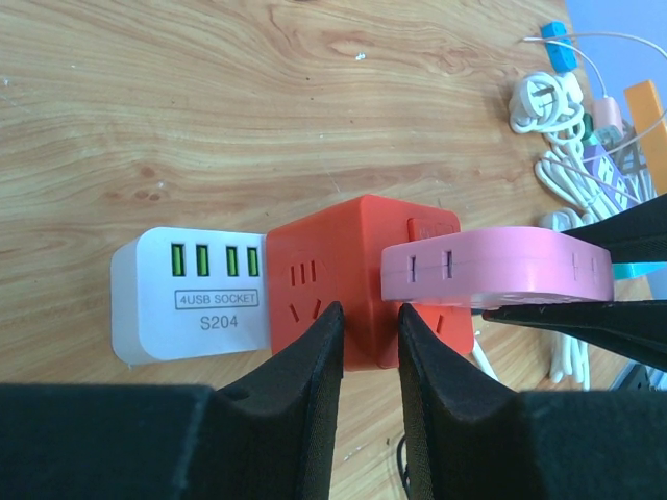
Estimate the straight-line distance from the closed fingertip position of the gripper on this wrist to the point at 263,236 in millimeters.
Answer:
69

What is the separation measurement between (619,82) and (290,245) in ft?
2.394

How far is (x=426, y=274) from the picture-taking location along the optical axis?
0.122 m

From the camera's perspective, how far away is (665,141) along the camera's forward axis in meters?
0.503

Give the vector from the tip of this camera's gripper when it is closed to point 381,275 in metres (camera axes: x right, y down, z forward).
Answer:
(0.003, -0.012, -0.011)

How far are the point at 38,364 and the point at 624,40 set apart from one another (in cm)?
82.6

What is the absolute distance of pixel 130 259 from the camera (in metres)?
0.166

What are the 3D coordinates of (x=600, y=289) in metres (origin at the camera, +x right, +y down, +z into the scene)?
(0.077, 0.011, 0.122)

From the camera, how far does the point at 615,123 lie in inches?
20.58

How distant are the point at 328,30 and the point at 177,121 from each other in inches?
5.37

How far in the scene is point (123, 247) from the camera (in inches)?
6.78

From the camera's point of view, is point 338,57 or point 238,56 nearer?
point 238,56

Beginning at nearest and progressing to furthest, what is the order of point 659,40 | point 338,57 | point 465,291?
point 465,291, point 338,57, point 659,40

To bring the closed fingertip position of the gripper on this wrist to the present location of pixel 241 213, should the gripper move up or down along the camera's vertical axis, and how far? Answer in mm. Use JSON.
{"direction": "up", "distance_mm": 38}

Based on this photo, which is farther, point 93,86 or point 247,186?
point 247,186

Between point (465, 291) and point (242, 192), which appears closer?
point (465, 291)

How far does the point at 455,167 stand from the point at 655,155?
0.327 meters

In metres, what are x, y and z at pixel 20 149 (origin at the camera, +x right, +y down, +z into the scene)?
(-0.115, -0.037, 0.176)

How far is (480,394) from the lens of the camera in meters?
0.074

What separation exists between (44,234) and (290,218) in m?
0.111

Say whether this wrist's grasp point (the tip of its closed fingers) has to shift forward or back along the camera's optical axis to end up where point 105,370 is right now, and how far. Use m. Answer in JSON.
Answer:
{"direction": "forward", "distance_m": 0.029}

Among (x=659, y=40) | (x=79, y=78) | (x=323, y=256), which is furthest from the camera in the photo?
(x=659, y=40)

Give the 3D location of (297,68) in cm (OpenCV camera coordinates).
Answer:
(-2.1, -10.9, 27.4)

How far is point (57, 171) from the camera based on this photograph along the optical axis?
18.2 cm

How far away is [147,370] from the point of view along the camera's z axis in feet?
0.613

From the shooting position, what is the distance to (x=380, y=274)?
0.452 feet
